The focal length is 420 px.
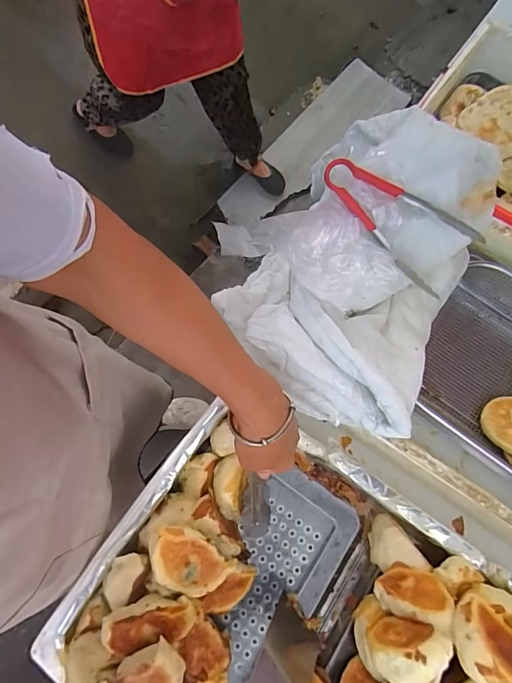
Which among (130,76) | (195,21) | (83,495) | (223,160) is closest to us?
(83,495)

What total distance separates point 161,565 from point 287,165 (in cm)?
152.6

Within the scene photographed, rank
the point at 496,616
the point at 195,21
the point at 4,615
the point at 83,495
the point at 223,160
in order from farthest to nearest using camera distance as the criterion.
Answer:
the point at 223,160 → the point at 195,21 → the point at 496,616 → the point at 83,495 → the point at 4,615

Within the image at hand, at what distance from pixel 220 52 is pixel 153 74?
0.182 metres

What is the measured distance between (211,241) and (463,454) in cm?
114.3

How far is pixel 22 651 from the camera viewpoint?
1174mm

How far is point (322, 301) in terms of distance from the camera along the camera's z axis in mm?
529

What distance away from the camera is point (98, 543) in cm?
52.9

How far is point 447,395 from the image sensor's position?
693mm

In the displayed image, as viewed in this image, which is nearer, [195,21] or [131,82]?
[195,21]

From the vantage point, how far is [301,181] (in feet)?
5.424

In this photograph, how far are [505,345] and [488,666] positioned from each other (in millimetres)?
467

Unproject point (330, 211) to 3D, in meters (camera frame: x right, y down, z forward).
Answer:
(0.103, -0.179, 0.578)

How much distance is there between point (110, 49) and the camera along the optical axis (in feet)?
3.337

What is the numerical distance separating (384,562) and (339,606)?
0.327ft

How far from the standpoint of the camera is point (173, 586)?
49.6 centimetres

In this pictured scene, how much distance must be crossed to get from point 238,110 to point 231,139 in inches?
5.79

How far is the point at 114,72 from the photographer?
1067 millimetres

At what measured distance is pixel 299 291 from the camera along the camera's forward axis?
1.801ft

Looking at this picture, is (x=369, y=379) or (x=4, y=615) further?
(x=369, y=379)

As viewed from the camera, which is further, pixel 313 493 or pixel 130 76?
pixel 130 76

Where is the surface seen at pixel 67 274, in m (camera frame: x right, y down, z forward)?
(-0.141, -0.050, 0.309)

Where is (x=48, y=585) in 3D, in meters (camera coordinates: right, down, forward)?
(-0.207, 0.243, 0.421)
